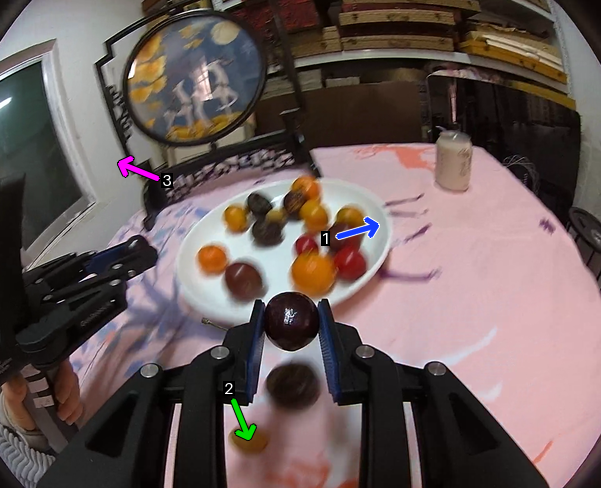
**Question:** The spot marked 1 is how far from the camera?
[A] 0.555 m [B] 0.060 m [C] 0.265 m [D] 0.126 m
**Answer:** C

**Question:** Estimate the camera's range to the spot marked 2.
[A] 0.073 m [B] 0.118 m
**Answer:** B

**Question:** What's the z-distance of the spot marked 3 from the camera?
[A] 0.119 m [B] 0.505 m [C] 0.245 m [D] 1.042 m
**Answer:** D

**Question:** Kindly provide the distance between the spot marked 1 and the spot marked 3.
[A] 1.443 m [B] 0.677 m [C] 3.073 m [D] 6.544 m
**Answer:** A

